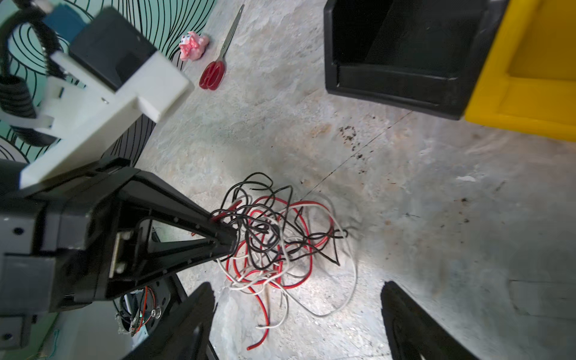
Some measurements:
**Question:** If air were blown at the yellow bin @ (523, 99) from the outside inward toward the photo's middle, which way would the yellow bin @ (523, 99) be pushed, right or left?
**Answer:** Left.

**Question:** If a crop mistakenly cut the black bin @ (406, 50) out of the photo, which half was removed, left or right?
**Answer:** Right.

